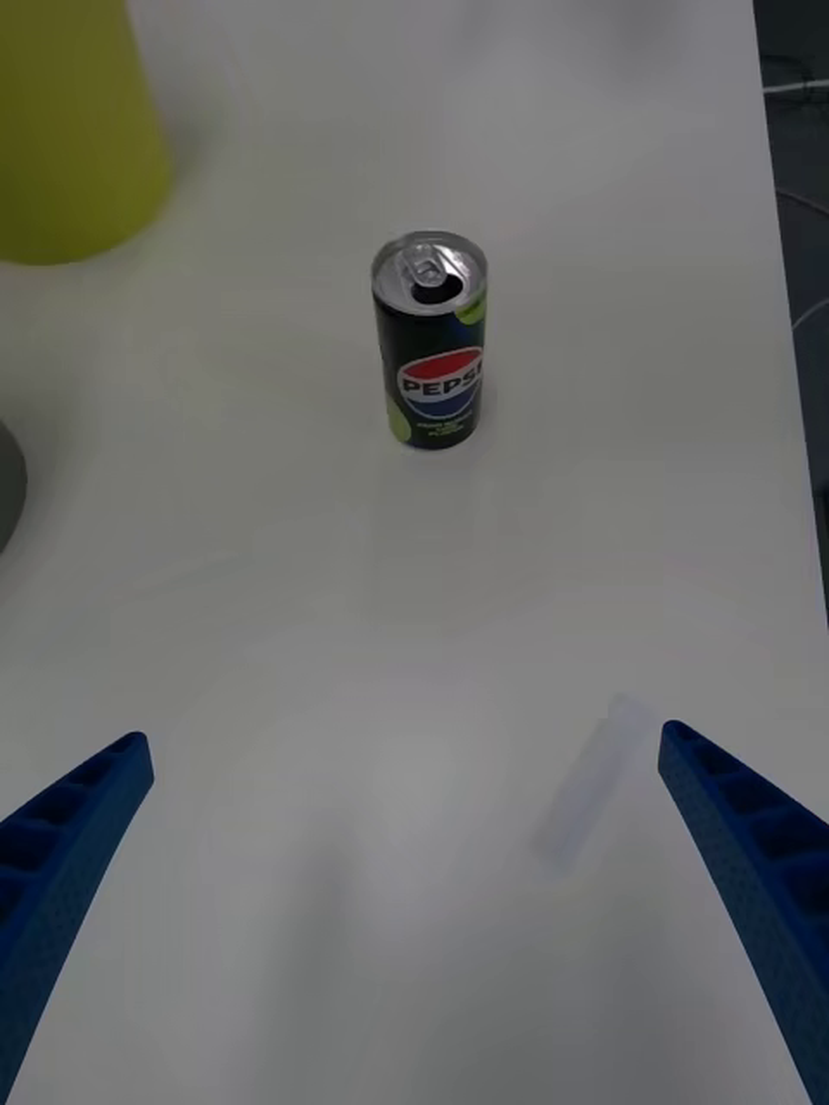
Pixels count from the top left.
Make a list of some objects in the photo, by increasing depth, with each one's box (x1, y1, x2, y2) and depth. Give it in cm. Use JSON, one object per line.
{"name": "translucent plastic strip", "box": [532, 694, 660, 872], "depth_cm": 29.3}
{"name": "black pepsi can", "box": [371, 231, 487, 451], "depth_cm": 29.7}
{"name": "yellow-green container", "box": [0, 0, 171, 264], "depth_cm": 42.0}

